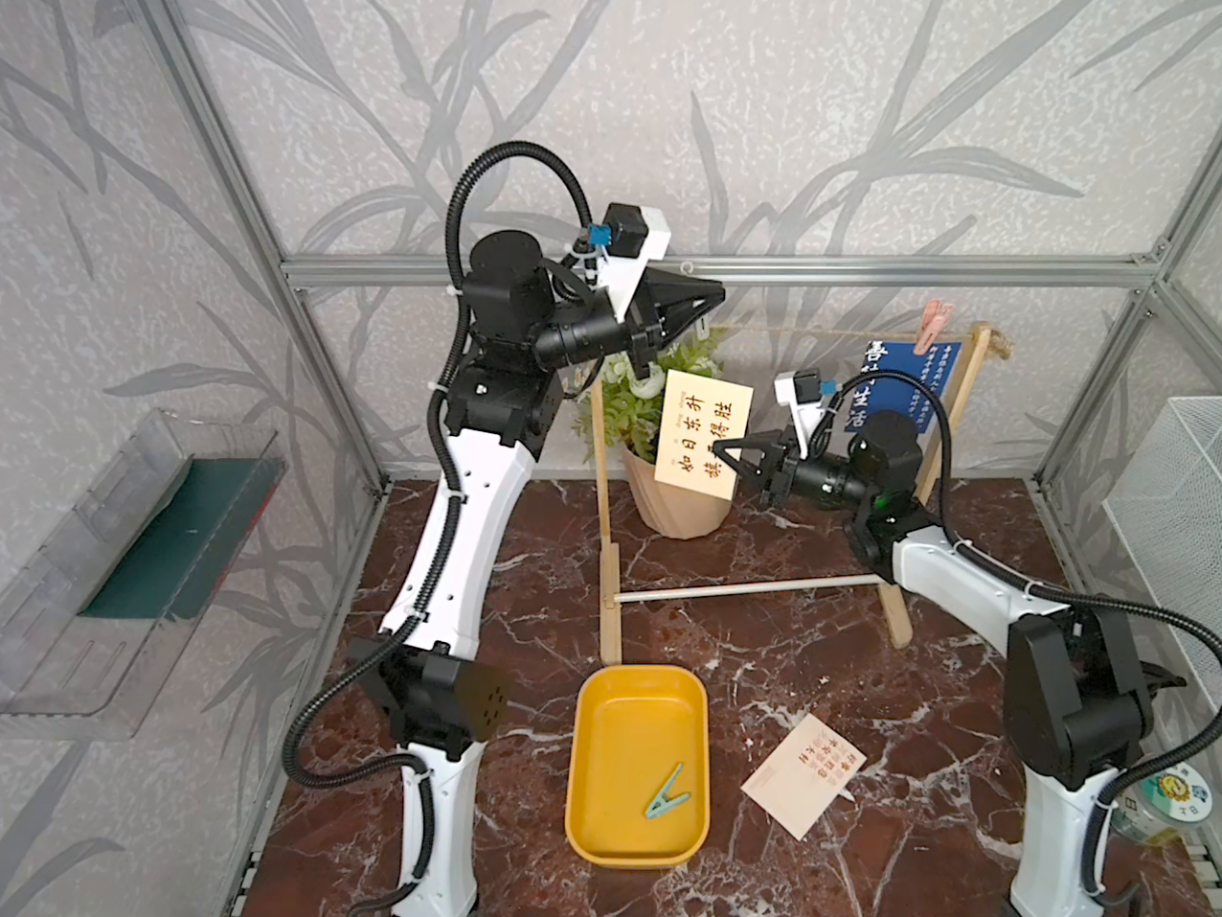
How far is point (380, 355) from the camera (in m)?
1.081
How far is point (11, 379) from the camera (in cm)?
59.8
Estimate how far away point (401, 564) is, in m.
1.109
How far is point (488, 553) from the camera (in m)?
0.574
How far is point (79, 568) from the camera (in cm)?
66.6
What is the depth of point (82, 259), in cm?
67.1
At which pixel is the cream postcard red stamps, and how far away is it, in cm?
(812, 766), 89.8 cm
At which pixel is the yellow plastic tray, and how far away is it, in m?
(630, 729), 0.921 m
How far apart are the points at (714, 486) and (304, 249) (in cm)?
64.9
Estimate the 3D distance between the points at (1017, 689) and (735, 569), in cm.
58.4
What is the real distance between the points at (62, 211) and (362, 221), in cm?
33.4
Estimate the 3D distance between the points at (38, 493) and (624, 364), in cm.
60.8
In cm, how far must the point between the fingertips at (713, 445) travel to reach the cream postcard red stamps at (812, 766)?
42.6
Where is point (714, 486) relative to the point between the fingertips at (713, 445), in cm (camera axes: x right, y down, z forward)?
0.2, 4.7, 1.8
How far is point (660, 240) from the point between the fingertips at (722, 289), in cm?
11.1
